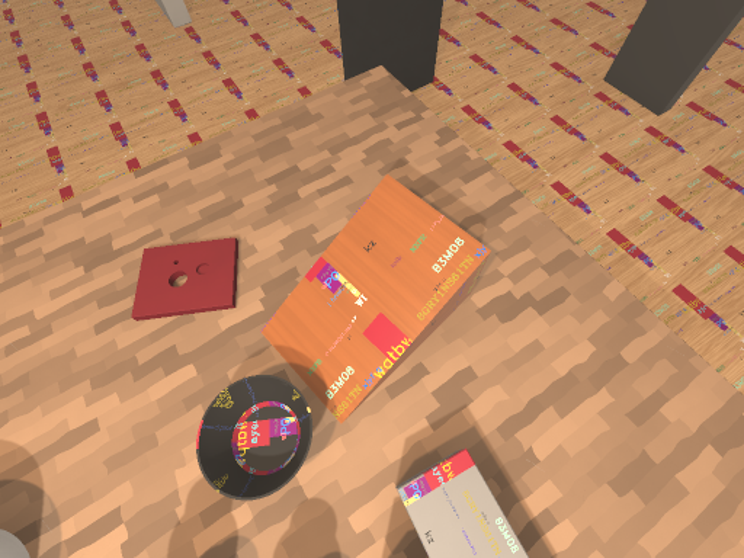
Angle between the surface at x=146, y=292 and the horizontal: 0°
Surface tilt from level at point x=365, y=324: 25°
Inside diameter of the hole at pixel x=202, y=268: 13 millimeters
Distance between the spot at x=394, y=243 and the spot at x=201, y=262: 198 millimeters
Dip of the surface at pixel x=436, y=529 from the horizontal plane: 0°
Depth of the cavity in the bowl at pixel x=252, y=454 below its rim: 34 millimeters
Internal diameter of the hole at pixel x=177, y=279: 18 millimeters
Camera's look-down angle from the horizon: 62°
